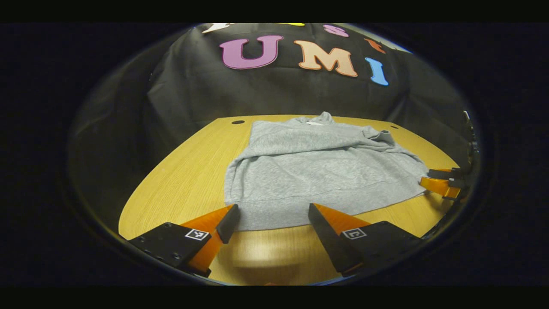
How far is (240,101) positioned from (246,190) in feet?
1.838

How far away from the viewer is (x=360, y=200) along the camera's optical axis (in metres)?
0.147

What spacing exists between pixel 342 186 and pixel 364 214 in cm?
5.6

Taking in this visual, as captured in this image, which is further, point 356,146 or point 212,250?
point 356,146

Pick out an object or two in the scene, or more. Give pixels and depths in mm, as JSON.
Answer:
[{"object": "grey sweatshirt", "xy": [317, 171], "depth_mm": 206}, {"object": "round wooden table", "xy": [180, 171], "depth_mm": 218}]

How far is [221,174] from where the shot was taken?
21.6 centimetres

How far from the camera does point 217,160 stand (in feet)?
0.842

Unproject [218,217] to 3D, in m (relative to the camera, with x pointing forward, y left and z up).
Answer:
(0.104, 0.050, -0.061)

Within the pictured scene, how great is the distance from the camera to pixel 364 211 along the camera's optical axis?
0.433 feet

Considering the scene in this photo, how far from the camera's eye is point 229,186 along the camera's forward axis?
0.592 ft

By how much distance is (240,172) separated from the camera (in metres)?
0.203

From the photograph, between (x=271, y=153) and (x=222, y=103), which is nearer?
(x=271, y=153)

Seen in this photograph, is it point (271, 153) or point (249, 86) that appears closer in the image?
point (271, 153)

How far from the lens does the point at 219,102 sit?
0.580 metres

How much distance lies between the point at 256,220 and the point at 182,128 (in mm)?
729

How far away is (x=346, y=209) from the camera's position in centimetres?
14.0

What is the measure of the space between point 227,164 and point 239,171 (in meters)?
0.049

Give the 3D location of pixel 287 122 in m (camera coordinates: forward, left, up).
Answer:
(0.481, -0.047, 0.145)
